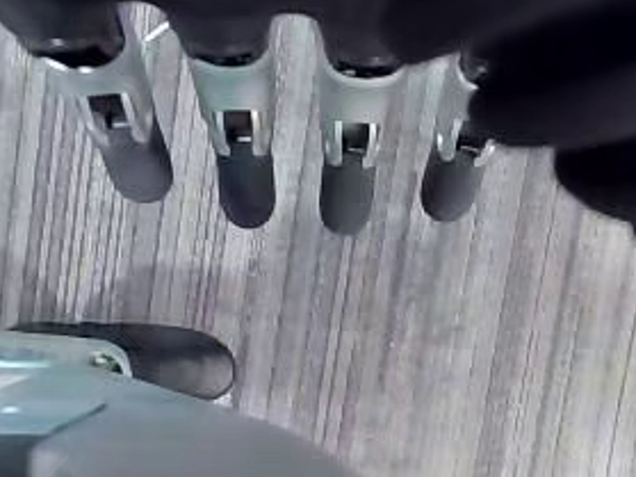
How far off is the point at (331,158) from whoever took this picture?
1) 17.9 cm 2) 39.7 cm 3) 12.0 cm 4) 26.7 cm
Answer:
1
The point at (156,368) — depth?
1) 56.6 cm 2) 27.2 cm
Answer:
1
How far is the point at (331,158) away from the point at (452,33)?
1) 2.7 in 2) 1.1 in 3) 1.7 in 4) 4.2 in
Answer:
4
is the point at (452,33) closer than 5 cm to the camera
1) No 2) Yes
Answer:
1
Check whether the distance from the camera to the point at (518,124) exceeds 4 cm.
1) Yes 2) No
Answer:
1
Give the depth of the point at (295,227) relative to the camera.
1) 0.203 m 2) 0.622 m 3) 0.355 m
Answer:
2
